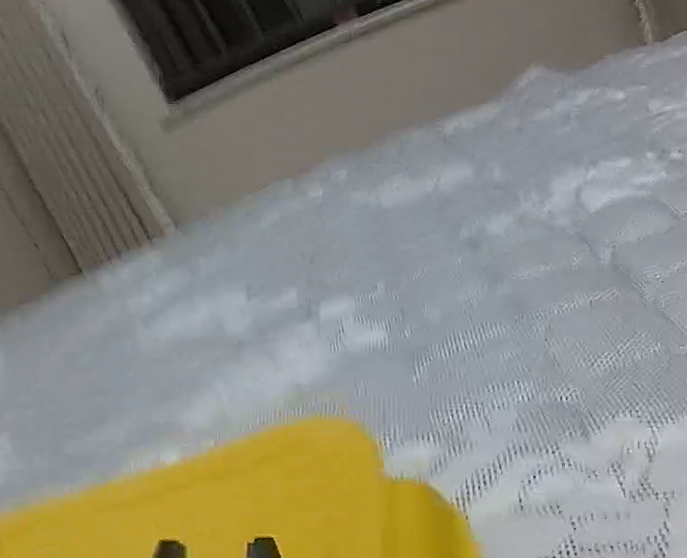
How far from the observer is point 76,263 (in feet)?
6.795

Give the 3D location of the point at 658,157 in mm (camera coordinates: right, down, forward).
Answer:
(275, -114, 542)

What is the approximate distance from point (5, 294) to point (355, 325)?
1.585m

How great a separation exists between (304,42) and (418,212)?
1.470m

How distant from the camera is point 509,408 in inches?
12.18

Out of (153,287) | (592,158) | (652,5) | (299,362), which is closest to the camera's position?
(299,362)

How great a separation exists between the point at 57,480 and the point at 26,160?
1820mm

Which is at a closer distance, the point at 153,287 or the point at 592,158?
the point at 592,158

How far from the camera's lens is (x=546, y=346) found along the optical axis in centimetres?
34.7

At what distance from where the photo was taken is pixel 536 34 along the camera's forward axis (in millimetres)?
1908

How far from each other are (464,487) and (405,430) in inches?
2.46

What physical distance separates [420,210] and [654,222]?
29.4cm

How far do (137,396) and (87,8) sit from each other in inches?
71.35

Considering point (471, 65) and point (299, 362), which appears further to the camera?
point (471, 65)

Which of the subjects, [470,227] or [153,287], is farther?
[153,287]

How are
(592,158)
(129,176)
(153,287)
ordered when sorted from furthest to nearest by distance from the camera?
(129,176) > (153,287) > (592,158)

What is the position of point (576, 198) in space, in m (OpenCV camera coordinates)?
(0.190, -0.070, 0.529)

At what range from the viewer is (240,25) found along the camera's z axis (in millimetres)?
2014

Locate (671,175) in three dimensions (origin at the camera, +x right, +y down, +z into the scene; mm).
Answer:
(262, -90, 493)

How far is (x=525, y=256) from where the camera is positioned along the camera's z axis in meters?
0.469

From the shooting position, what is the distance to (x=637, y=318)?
336 millimetres

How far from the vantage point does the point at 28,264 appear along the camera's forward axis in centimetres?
192.0

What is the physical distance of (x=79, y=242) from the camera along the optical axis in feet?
6.732
